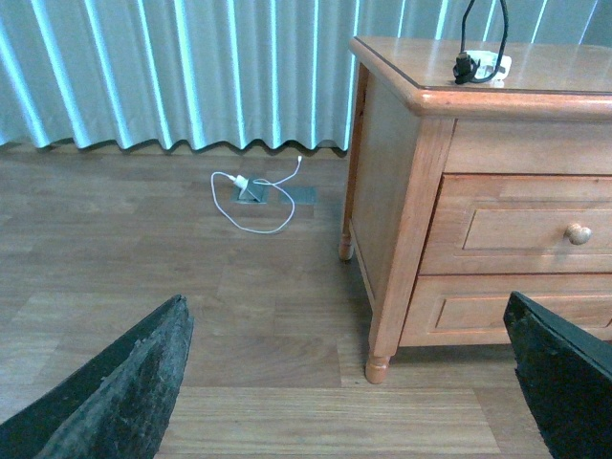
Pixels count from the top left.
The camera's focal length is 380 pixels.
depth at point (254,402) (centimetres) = 65.1
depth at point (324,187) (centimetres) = 132.7
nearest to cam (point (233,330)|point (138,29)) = point (233,330)
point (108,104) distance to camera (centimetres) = 132.3
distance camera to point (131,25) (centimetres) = 119.6
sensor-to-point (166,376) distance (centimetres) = 8.7
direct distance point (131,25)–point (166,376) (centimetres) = 140.8
